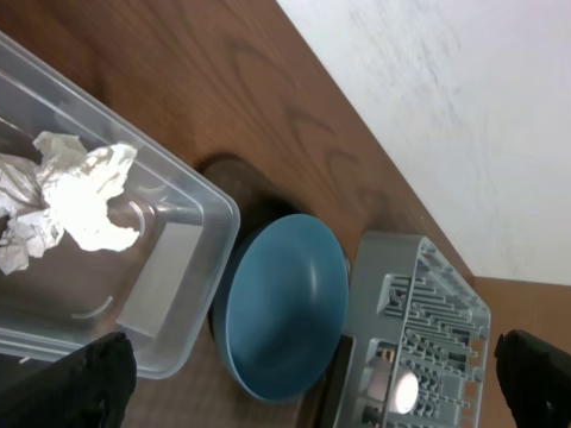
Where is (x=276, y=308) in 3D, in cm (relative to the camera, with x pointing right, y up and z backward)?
(-1.0, -11.5, -47.2)

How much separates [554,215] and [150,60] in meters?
0.728

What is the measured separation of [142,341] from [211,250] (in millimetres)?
78

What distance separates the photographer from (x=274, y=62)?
46.9 cm

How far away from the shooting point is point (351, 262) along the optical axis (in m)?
0.602

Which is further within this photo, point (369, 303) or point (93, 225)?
point (369, 303)

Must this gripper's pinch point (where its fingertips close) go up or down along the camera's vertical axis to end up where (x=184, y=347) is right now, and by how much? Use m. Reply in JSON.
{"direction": "down", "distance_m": 0.056}

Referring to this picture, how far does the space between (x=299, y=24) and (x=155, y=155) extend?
33.0cm

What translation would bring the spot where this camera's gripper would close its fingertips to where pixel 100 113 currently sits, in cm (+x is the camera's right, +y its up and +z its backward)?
(-11.0, 9.1, -13.1)

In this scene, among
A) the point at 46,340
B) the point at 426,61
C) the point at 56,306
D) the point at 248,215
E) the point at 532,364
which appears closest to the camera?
the point at 532,364

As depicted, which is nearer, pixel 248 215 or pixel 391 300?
pixel 248 215

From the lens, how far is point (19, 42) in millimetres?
281

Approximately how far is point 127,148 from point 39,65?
58mm

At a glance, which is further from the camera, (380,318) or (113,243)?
(380,318)

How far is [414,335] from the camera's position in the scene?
726 mm

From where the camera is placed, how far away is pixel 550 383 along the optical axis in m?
0.072

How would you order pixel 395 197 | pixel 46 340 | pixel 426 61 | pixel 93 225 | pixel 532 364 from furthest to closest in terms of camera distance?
pixel 395 197, pixel 426 61, pixel 93 225, pixel 46 340, pixel 532 364

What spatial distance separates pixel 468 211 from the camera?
782mm

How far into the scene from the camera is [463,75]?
0.475 meters

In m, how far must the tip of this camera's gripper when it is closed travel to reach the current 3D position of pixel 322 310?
0.419

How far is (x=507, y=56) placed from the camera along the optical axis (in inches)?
16.83

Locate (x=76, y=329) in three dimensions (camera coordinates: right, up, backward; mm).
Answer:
(-160, -90, -308)

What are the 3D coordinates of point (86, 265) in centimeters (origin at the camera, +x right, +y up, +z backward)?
(-15.5, -4.1, -31.4)

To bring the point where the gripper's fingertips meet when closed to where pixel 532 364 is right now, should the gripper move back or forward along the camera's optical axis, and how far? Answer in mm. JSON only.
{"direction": "back", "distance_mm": 17}

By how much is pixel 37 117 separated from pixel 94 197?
2.61 inches

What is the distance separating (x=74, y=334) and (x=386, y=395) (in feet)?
1.243

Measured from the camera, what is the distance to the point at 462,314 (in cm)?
84.0
